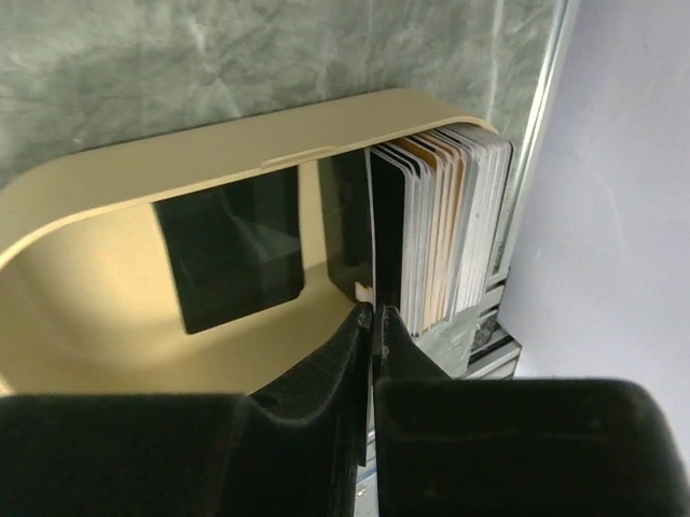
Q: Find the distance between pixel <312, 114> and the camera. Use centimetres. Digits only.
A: 17.2
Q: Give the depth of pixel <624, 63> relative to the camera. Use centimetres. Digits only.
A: 25.2
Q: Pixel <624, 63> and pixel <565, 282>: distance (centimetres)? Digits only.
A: 16.4
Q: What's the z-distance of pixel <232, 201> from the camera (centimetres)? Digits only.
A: 18.5
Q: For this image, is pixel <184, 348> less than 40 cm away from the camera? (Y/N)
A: Y
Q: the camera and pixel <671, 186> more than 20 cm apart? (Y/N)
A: Y
